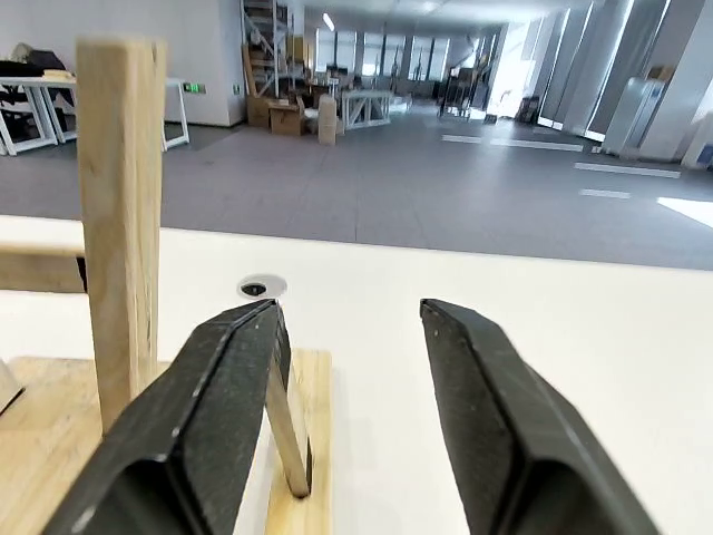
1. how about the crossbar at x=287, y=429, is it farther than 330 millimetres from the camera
Nope.
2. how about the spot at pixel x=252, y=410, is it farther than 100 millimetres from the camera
Nope.
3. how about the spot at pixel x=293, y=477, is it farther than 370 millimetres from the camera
Nope.
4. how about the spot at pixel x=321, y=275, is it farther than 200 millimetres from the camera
Yep.
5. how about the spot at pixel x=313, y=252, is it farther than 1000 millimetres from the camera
Nope.
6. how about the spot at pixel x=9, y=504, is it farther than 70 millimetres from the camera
Yep.
